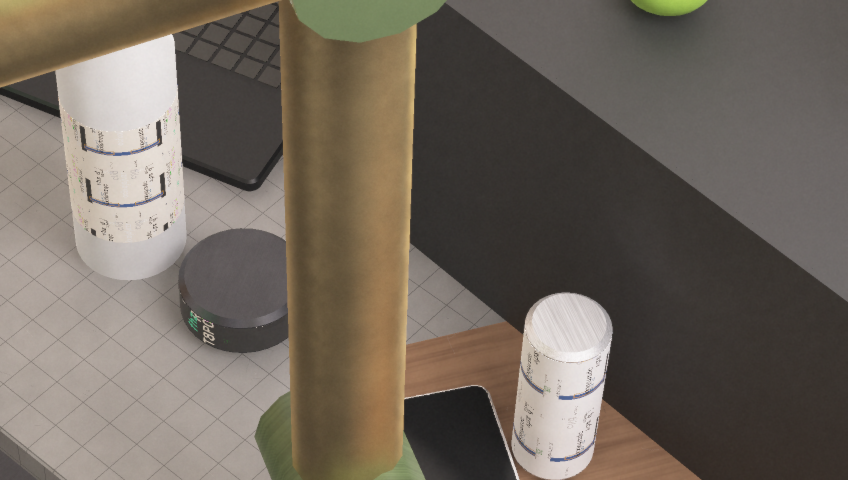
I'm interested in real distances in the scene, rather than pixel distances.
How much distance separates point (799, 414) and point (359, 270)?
358 mm

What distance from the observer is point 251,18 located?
176.9cm

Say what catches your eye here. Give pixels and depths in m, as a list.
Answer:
- can (560, 385): 1.448 m

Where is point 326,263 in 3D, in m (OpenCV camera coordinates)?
(-0.048, 0.011, 1.171)

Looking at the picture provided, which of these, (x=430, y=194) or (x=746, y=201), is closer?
(x=746, y=201)

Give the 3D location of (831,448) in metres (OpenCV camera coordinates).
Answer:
(0.239, 0.122, 1.407)

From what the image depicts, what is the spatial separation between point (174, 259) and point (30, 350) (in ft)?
0.390

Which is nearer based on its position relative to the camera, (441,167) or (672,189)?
(672,189)

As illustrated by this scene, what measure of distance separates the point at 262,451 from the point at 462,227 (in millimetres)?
276

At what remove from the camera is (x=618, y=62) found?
1.427 m

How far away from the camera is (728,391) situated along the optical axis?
4.776 ft

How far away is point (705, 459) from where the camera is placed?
59.79 inches

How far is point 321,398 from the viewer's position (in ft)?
4.134

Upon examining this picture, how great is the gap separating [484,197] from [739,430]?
224 mm

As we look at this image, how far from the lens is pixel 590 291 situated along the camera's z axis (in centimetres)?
151.1

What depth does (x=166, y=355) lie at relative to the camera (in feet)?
5.200

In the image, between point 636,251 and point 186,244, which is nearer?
point 636,251

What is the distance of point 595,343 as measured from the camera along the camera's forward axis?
1434 millimetres
